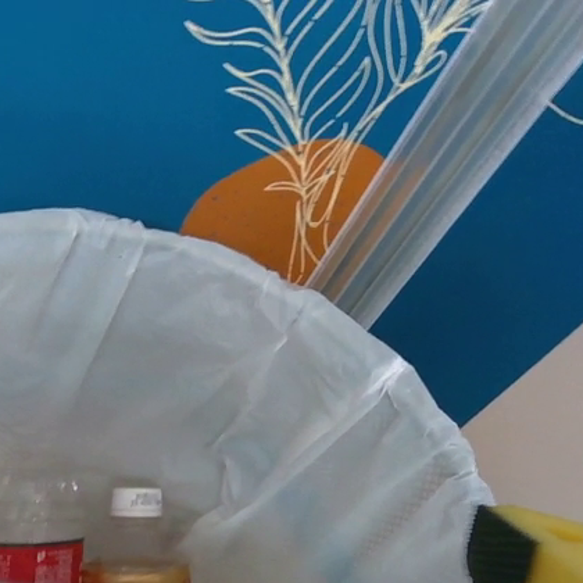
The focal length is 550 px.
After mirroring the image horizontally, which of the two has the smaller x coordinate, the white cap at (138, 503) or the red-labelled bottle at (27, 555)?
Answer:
The white cap.
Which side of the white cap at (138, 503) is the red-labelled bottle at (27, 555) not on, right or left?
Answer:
Right.
